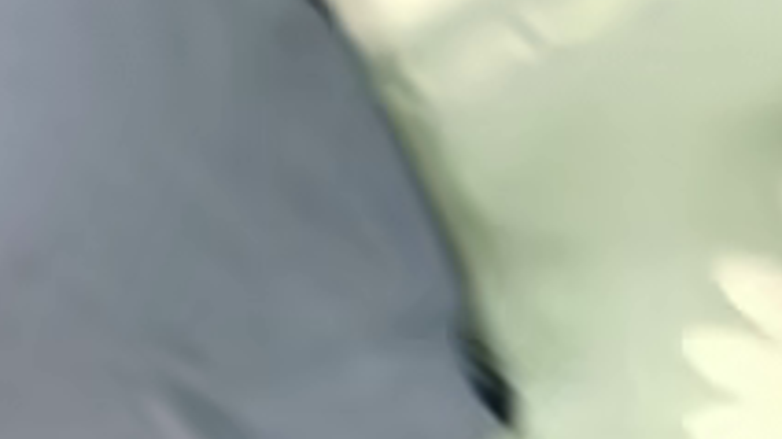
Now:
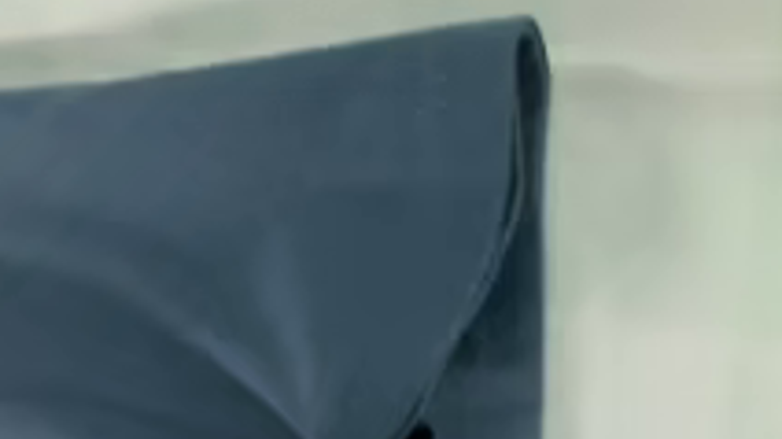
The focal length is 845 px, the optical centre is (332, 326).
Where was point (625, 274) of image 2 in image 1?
out of view
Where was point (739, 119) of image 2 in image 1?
out of view
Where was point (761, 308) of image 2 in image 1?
out of view
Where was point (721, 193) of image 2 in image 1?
out of view
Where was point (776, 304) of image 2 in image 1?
out of view
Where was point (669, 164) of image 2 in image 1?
out of view
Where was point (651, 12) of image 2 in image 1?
out of view
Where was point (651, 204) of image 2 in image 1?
out of view
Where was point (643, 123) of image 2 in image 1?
out of view
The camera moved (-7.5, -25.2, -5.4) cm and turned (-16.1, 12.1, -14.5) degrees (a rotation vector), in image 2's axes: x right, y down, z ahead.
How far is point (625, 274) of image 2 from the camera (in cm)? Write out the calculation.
Match in image 1: out of view, so can't triangulate
Depth ~ 18.9 cm
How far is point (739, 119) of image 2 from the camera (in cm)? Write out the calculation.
Match in image 1: out of view, so can't triangulate
Depth ~ 16.8 cm
